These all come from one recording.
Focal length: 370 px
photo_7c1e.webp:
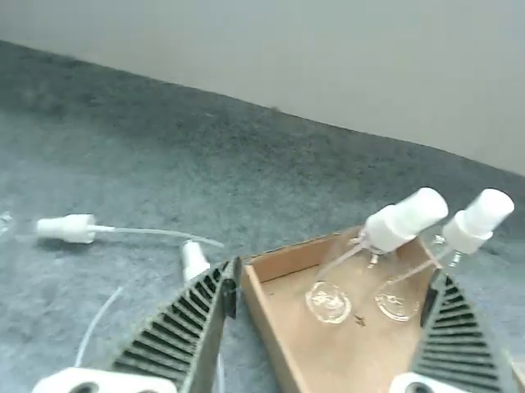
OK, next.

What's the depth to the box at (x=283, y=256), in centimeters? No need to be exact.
29 cm
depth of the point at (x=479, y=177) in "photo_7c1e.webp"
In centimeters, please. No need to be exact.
45 cm
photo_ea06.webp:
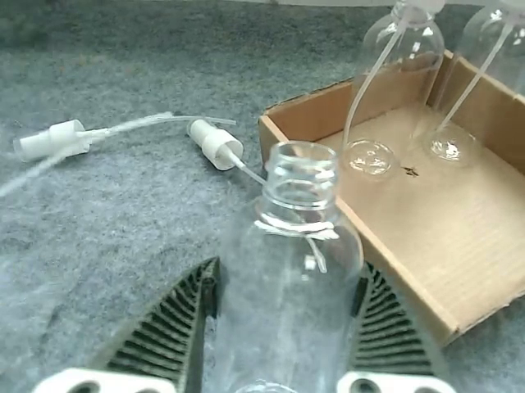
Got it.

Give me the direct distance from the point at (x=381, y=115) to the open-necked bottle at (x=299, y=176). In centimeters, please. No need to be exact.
13 cm
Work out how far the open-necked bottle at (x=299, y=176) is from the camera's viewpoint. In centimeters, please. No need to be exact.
10 cm
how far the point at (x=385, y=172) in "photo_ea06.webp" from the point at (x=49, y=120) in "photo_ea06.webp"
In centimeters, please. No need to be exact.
25 cm
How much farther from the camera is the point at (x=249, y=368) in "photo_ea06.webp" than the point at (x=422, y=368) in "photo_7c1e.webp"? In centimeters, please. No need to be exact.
3 cm
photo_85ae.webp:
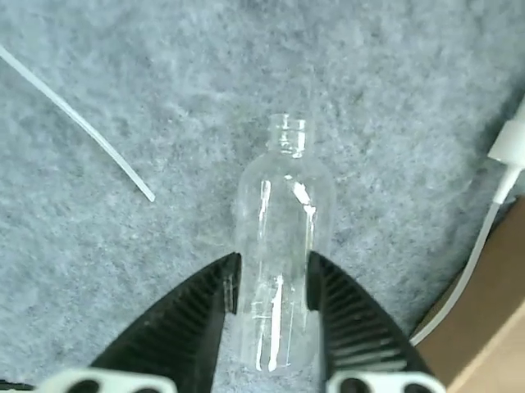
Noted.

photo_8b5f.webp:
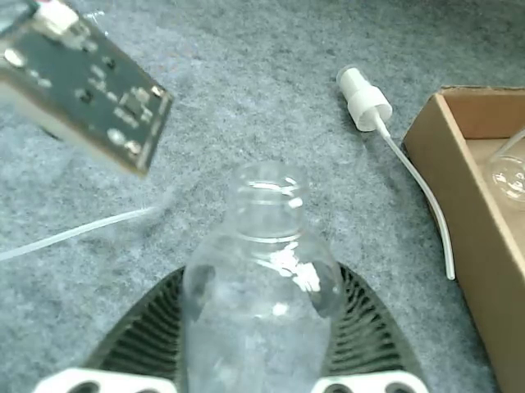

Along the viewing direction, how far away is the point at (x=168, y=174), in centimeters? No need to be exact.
20 cm
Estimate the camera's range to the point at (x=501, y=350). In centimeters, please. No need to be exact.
16 cm
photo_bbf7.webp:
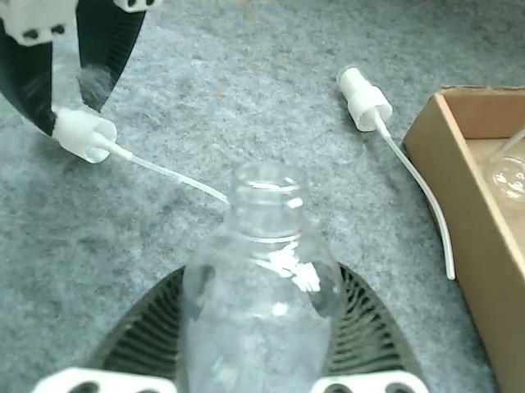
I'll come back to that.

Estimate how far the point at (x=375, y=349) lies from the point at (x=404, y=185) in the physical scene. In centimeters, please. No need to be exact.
15 cm
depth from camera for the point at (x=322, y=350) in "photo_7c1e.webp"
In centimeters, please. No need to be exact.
28 cm
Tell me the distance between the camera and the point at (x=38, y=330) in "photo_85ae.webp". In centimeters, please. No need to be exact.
20 cm
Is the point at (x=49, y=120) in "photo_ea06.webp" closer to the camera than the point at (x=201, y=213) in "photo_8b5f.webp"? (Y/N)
N
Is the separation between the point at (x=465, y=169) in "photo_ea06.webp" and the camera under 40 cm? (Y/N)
Y
